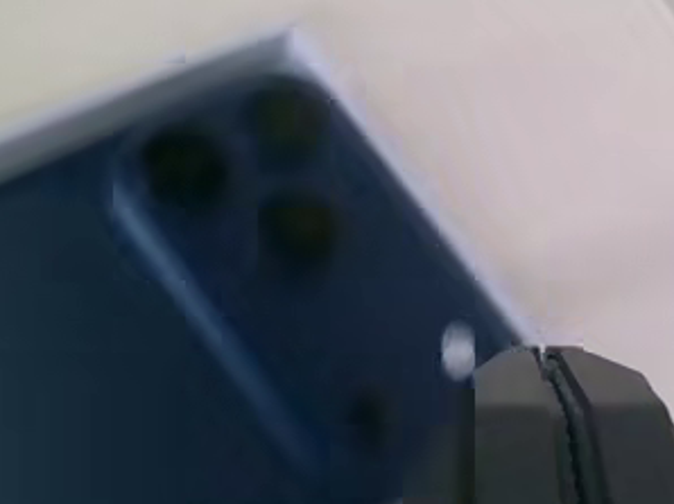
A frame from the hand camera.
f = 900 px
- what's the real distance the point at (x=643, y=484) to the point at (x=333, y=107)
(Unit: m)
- 0.136 metres
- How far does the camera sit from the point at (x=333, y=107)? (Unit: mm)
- 191 millimetres
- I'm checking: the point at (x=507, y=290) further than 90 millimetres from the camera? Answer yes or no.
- Yes
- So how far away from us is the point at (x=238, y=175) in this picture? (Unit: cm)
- 17.7 centimetres
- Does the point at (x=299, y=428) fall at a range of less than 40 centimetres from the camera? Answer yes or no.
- Yes
